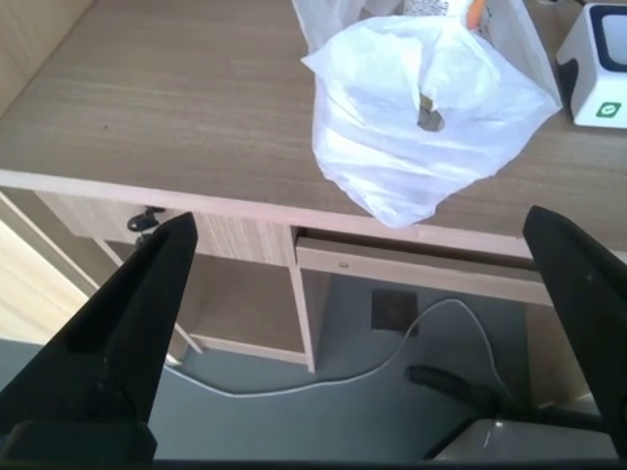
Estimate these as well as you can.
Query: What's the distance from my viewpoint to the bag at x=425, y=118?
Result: About 284 millimeters
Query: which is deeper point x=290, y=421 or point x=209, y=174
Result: Point x=290, y=421
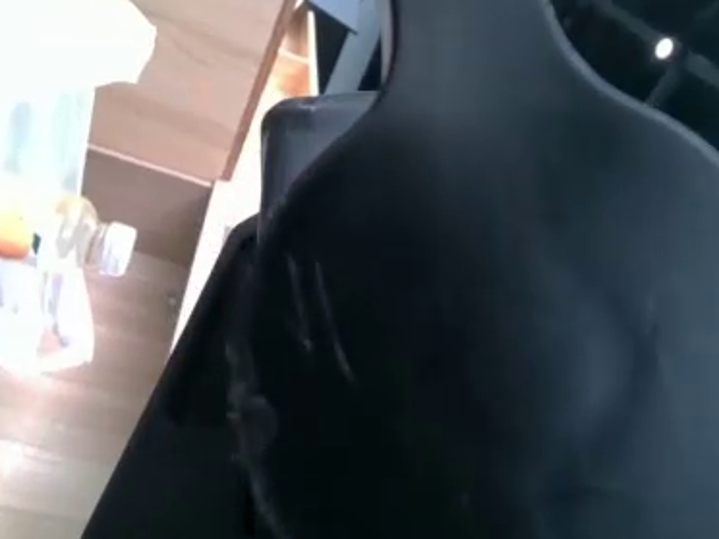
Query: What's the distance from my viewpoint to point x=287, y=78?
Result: About 1794 millimeters
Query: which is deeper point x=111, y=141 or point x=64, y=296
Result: Point x=111, y=141
